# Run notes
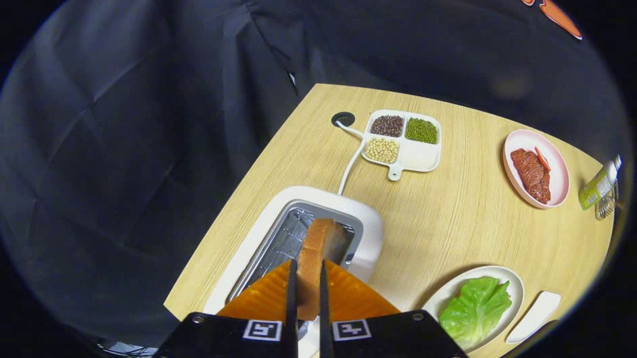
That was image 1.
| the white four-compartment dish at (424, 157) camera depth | 381 mm |
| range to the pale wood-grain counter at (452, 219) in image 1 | 320 mm |
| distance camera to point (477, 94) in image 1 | 476 mm |
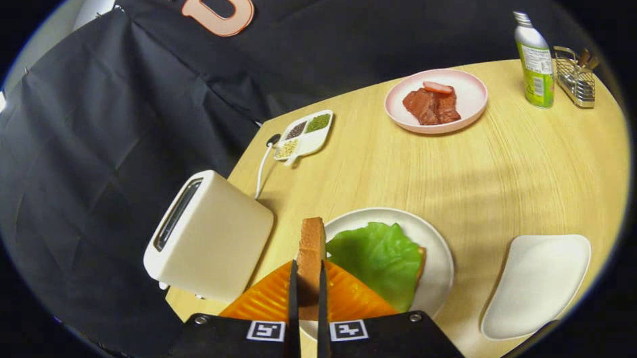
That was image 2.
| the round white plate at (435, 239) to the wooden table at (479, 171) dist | 128 mm |
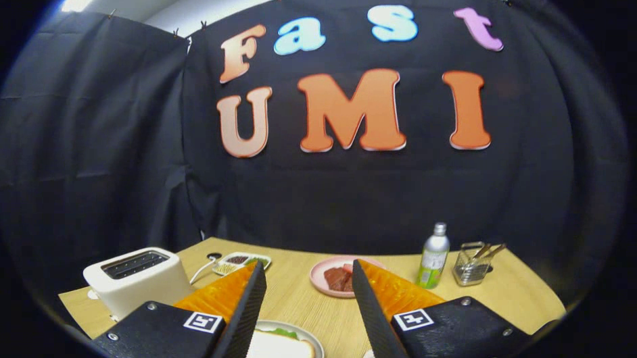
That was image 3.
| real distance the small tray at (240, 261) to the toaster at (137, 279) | 394 mm |
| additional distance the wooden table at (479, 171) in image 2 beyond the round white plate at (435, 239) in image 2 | 38 mm |
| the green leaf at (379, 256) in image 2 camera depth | 231 mm |
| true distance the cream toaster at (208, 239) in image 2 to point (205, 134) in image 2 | 875 mm |
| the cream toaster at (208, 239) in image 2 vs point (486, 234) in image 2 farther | the cream toaster at (208, 239) in image 2 |
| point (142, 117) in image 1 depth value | 517 mm |
